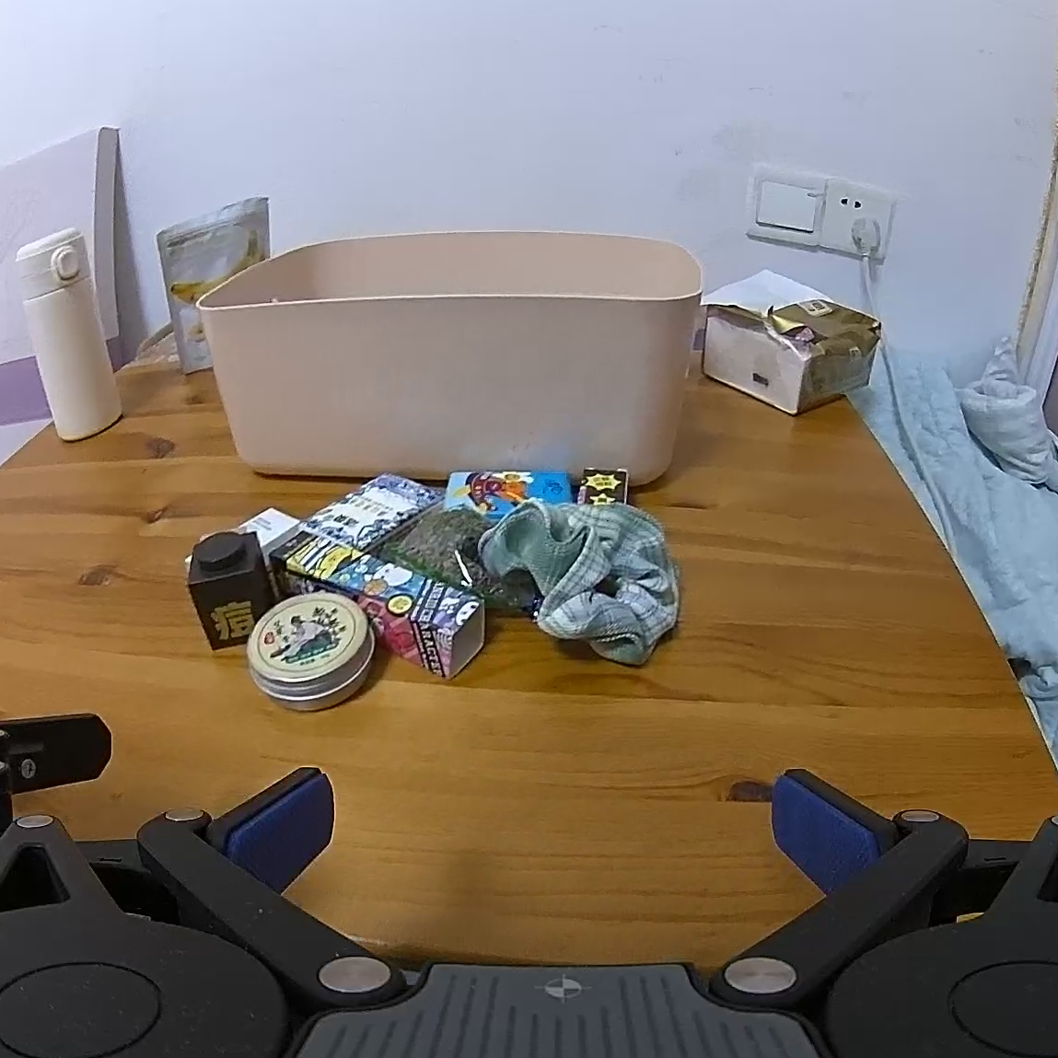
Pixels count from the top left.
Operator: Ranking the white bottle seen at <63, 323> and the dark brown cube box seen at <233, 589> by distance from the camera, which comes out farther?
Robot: the white bottle
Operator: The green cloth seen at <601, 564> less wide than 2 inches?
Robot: no
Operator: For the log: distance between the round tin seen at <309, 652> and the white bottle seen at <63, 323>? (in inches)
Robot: roughly 16.4 inches
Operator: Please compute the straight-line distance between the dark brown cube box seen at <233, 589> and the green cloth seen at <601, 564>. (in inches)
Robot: roughly 6.3 inches
